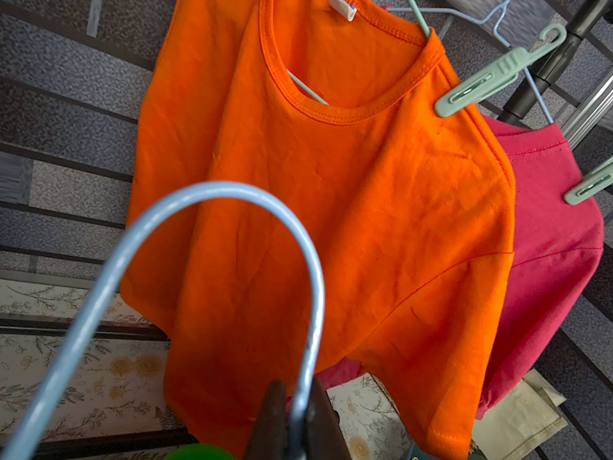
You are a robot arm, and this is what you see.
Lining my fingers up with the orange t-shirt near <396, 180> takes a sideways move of 80 mm right.
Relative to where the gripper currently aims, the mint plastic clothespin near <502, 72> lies 136 mm right and 60 mm up.
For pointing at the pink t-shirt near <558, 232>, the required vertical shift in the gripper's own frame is down.
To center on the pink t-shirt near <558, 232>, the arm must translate right.
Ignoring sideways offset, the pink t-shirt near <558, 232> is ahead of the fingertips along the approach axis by 219 mm.
